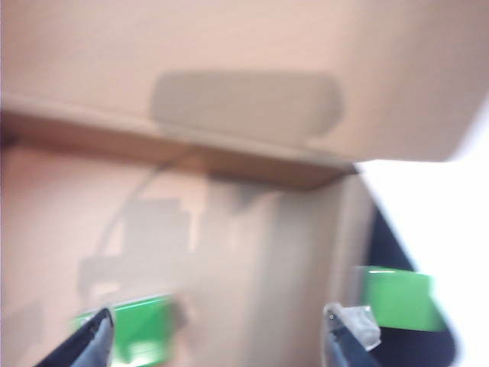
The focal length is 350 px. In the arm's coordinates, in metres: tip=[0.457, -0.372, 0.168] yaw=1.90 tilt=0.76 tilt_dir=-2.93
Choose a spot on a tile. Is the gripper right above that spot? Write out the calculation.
Tile: pixel (141, 329)
Spot straight below the gripper: (211, 295)
Gap right in the image ≈ -0.035 m
Gap up in the image ≈ -0.016 m
Image right, in the arm's axes = (cos(yaw), sin(yaw)) = (cos(1.90), sin(1.90)) = (-0.323, 0.946)
Image up, in the arm's axes = (-sin(yaw), cos(yaw)) = (-0.946, -0.323)
Move = gap right × image right + gap up × image up = -0.035 × (-0.323, 0.946) + (-0.016) × (-0.946, -0.323) = (0.026, -0.028) m
Target = tip + move = (0.457, -0.372) + (0.026, -0.028) = (0.483, -0.400) m
Distance to move = √(0.026² + (-0.028)²) = 0.038 m
Lined up (within 0.02 m)? 0.038 ≥ 0.02, so no
